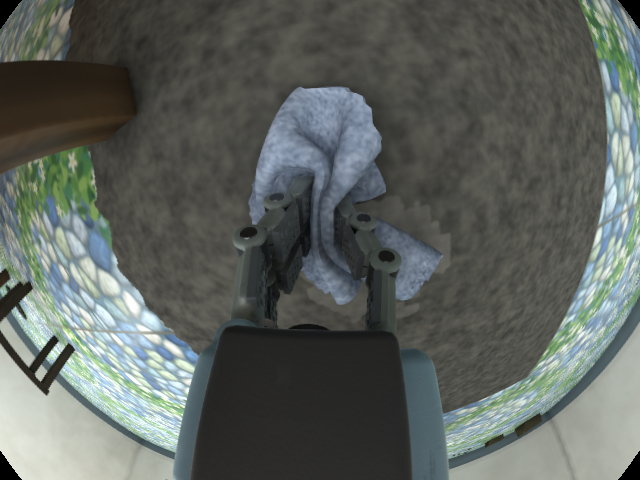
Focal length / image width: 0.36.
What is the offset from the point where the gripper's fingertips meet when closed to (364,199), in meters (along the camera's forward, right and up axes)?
(0.006, 0.028, 0.010)

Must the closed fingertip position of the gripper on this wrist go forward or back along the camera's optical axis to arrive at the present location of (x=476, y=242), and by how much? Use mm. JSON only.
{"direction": "forward", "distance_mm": 24}

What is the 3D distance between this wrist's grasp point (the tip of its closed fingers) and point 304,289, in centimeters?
7.7

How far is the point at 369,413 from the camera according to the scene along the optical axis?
2.5 cm

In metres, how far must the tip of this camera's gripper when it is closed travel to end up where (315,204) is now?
0.018

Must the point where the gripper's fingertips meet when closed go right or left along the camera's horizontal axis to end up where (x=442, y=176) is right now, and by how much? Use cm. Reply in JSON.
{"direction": "right", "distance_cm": 8.7}

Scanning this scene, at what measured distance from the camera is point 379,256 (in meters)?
0.100

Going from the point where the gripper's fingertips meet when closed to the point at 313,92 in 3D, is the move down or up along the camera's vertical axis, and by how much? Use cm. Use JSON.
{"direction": "up", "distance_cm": 7.0}

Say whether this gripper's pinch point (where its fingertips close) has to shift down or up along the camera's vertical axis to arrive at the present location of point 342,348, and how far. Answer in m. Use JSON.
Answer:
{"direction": "down", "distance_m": 0.034}

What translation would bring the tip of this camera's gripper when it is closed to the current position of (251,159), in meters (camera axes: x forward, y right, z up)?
(0.000, -0.048, 0.037)

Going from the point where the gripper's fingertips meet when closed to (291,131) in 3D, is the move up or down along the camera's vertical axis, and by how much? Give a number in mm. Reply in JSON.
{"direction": "up", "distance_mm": 42}

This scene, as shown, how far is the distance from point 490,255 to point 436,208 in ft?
0.272

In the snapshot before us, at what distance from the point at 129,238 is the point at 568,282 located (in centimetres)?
56.0

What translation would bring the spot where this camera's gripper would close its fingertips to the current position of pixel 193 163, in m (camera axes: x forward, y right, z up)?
(0.000, -0.094, 0.039)

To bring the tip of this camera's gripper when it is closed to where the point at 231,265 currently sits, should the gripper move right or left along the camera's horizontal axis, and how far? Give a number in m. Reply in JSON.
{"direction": "left", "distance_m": 0.076}

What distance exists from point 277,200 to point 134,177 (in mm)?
147

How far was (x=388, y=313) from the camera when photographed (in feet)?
0.265

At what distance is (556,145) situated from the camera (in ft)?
0.396

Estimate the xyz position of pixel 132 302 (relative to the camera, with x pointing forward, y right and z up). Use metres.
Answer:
(0.216, -0.237, -0.079)

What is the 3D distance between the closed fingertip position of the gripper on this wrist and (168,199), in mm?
126
